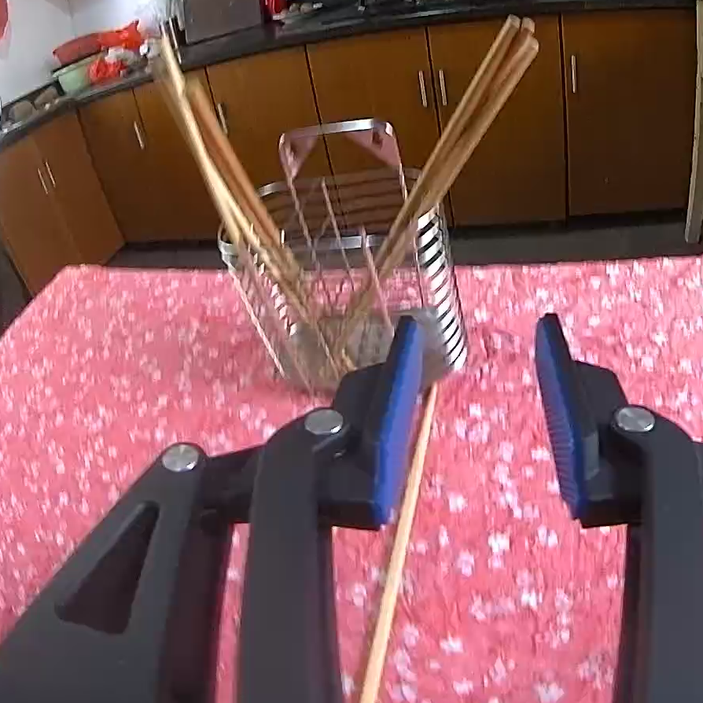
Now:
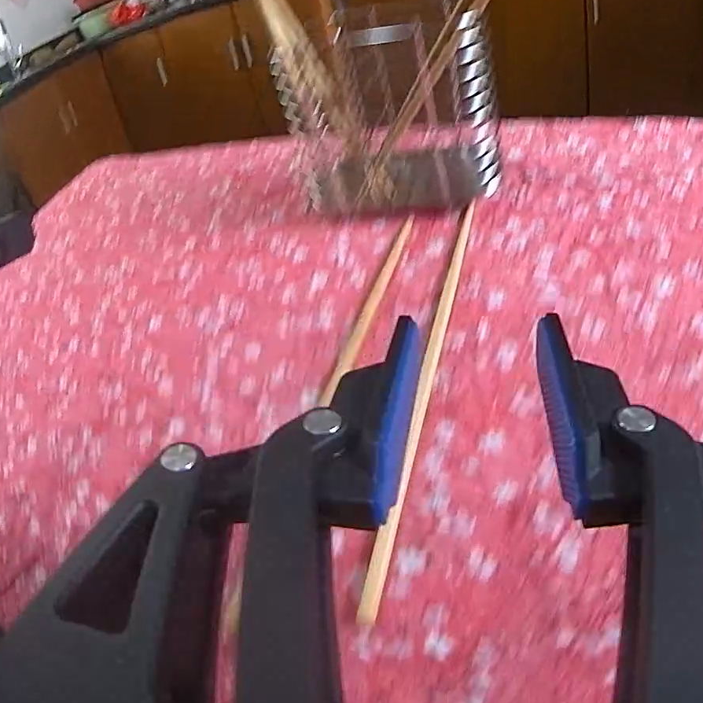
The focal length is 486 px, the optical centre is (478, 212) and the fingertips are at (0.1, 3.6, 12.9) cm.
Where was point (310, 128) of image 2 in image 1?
[268, 308]
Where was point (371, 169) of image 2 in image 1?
[331, 350]
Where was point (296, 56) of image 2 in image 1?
[246, 243]
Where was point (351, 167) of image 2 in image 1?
[312, 343]
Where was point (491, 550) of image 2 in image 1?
out of view
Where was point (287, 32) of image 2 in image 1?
[233, 212]
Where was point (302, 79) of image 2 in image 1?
[257, 259]
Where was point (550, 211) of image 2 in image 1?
[515, 390]
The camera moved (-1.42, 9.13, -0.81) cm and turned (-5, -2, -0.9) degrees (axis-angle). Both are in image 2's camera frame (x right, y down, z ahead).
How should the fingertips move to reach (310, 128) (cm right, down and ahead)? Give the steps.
Same point in image 1: (268, 308)
Lens distortion: too large to triangulate
Depth by eye ≈ 30.8 cm
Right of the camera ≈ -11.3 cm
Down from the camera ≈ -5.6 cm
Offset = (right, down, depth) − fingertips = (-11.3, -5.6, 30.8) − (0.1, 3.6, 12.9) = (-11.4, -9.2, 17.9) cm
Is that point where the fingertips would close? no
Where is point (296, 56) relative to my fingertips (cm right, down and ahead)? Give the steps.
Same point in image 1: (246, 243)
Lens distortion: too large to triangulate
Depth by eye ≈ 29.8 cm
Right of the camera ≈ -12.2 cm
Down from the camera ≈ -10.5 cm
Offset = (right, down, depth) − fingertips = (-12.2, -10.5, 29.8) − (0.1, 3.6, 12.9) = (-12.3, -14.1, 16.9) cm
Is that point where the fingertips would close? no
